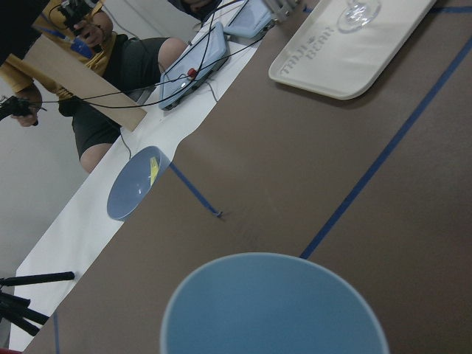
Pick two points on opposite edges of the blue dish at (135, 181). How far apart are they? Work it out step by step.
Physical size ≈ 19.2 cm
Opposite edges: (108, 214), (159, 149)
Apparent size = √((159 - 108)² + (214 - 149)²) = 83 px
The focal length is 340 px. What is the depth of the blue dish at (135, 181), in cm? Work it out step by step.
Depth = focal length × physical size / apparent size = 340 × 19.2 / 83 = 78.7 cm
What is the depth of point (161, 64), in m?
1.325
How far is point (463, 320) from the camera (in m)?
0.264
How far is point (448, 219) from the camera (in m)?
0.307
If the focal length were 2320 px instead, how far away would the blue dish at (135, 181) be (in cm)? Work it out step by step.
Depth = focal length × physical size / apparent size = 2320 × 19.2 / 83 = 536.7 cm
